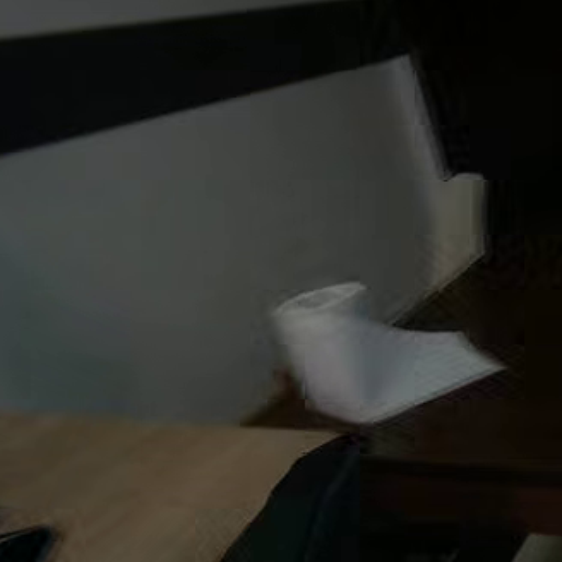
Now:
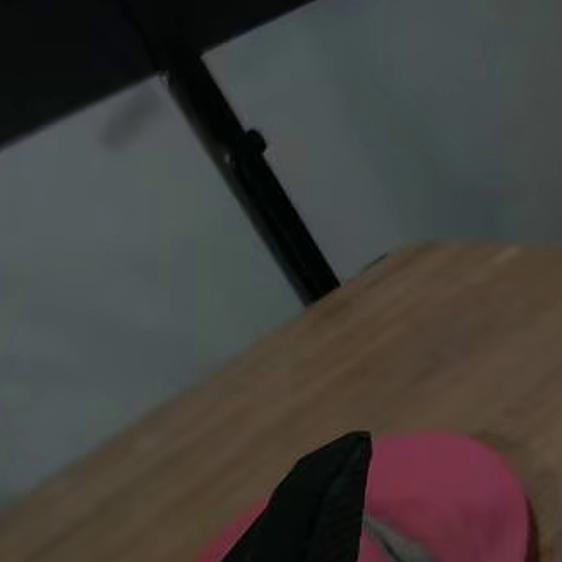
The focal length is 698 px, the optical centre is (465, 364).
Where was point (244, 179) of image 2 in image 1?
out of view
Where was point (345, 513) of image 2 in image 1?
on the gripper
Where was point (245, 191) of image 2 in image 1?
out of view
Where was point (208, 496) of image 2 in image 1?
out of view
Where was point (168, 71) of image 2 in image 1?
out of view
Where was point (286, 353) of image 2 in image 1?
out of view
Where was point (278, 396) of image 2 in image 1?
out of view
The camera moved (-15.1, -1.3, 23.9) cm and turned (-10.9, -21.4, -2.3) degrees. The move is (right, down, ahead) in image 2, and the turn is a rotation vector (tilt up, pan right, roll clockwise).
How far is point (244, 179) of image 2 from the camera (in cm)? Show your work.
Match in image 1: out of view, so can't triangulate
Estimated depth ≈ 110.5 cm
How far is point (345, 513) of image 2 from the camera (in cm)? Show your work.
Match in image 1: it moves with the camera, so can't triangulate
Estimated depth ≈ 9.2 cm
